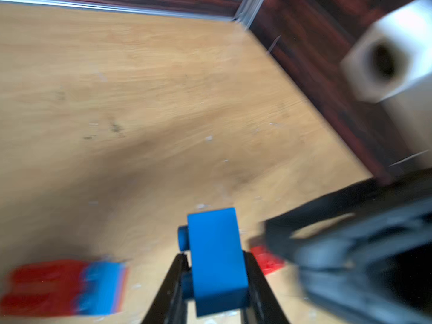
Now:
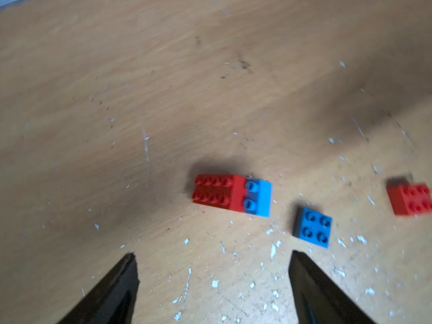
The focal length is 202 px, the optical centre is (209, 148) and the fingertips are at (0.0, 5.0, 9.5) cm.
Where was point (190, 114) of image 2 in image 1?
[31, 178]
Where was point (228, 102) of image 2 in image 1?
[89, 166]
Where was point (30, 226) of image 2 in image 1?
out of view
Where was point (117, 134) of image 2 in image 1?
out of view
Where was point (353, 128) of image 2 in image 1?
[219, 194]
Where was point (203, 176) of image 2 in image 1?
[27, 267]
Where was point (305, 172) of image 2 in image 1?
[174, 242]
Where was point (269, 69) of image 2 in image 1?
[143, 135]
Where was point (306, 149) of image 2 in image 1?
[176, 216]
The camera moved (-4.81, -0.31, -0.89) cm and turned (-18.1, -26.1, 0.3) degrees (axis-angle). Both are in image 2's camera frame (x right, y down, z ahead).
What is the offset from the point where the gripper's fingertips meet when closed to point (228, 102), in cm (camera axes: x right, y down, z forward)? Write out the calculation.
In image 1: (89, 166)
Lens distortion: small
Corrected for the turn = (89, 166) rotated by (18.1, 26.1, -0.3) degrees = (192, 103)
Disparity in x = 192 - 228 = -36 px
Pixels from centre = 192 - 209 = -17 px
Depth = (focal length * move right - pixels from centre * move ahead) / disparity = (202 * (-4.81) - (-17) * (-0.89)) / (-36) = (-971.62 - 15.13) / (-36) = -986.75 / (-36) = 27.4 cm
Right of the camera ~ 2.5 cm
Down from the camera ~ -5.8 cm
Offset = (right, down, depth) - fingertips = (2.5, -5.8, 27.4) - (0.0, 5.0, 9.5) = (2.5, -10.8, 17.9) cm
Would closing now pinch that exact spot? no
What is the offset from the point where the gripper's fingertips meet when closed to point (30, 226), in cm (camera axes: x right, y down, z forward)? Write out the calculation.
In image 1: out of view, so can't triangulate
Depth ~ 23.9 cm
Right of the camera ~ -21.4 cm
Down from the camera ~ 8.6 cm
Offset = (right, down, depth) - fingertips = (-21.4, 8.6, 23.9) - (0.0, 5.0, 9.5) = (-21.4, 3.6, 14.4) cm
Would closing now pinch that exact spot? no
